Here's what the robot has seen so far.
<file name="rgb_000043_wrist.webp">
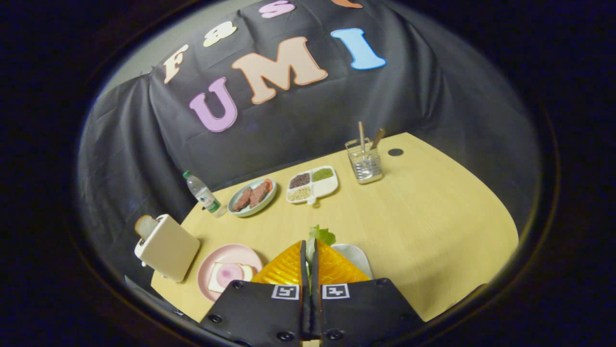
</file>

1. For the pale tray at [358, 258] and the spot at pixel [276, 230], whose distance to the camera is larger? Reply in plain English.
The spot at pixel [276, 230] is the farther one.
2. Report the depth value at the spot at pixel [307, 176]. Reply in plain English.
Depth: 21.4 inches.
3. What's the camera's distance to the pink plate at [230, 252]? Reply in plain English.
The camera is 13.0 inches from the pink plate at [230, 252].
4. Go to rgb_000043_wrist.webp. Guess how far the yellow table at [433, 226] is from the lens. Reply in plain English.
The camera is 8.9 inches from the yellow table at [433, 226].
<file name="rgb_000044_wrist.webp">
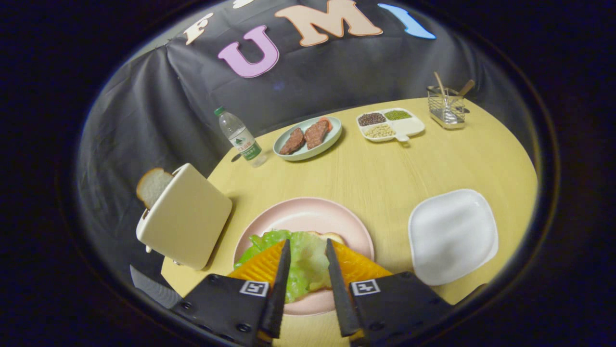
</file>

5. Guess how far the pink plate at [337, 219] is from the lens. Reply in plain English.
It's about 8.8 inches away.
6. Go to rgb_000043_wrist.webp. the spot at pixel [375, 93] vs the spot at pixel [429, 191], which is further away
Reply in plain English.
The spot at pixel [375, 93] is the farther one.
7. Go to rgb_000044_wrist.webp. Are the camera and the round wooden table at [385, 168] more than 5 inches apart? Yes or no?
yes
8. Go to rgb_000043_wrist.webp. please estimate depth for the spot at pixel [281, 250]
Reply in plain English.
The spot at pixel [281, 250] sits about 12.6 inches away.
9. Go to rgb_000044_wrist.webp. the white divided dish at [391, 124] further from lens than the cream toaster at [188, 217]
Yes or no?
yes
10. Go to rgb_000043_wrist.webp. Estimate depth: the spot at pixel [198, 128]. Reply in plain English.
The camera is 27.5 inches from the spot at pixel [198, 128].
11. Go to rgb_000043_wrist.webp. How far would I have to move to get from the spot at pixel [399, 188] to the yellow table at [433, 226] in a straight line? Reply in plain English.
roughly 6.1 inches
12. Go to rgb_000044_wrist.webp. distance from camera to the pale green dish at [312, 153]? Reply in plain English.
The depth is 14.6 inches.
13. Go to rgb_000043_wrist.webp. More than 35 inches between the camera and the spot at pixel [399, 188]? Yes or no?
no
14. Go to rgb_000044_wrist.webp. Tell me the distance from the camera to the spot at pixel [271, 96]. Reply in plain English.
Maybe 25.1 inches.
